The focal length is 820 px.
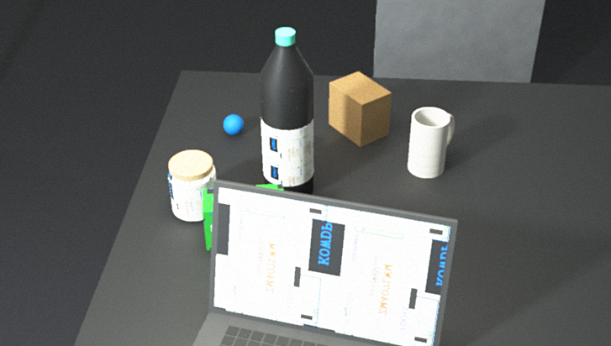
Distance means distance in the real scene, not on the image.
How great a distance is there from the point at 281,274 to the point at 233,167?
40.4 cm

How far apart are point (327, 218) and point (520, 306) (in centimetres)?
34.8

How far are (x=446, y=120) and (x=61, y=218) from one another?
139.7 cm

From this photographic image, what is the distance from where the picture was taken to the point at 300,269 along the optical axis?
1159mm

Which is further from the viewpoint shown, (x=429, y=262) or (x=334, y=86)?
(x=334, y=86)

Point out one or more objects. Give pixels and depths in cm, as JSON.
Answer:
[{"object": "mug", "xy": [429, 141], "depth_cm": 145.0}, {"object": "box", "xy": [360, 108], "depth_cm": 153.1}, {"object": "ball", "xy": [234, 124], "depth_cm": 158.7}, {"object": "jar", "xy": [190, 183], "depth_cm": 135.3}]

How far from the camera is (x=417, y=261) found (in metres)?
1.109

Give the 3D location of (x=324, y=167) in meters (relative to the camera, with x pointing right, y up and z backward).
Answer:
(0.036, 0.010, -1.527)

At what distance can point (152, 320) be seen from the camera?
1.225m

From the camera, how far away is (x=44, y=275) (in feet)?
7.388

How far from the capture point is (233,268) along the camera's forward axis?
1187mm

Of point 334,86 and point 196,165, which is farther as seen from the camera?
point 334,86

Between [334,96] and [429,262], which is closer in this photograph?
[429,262]

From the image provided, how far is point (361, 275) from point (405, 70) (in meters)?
1.791

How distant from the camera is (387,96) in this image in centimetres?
155.2

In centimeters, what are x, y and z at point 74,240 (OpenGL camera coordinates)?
(-66.1, -19.4, -236.7)

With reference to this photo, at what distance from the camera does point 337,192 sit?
4.811 ft

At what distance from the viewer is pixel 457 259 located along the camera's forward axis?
52.14 inches
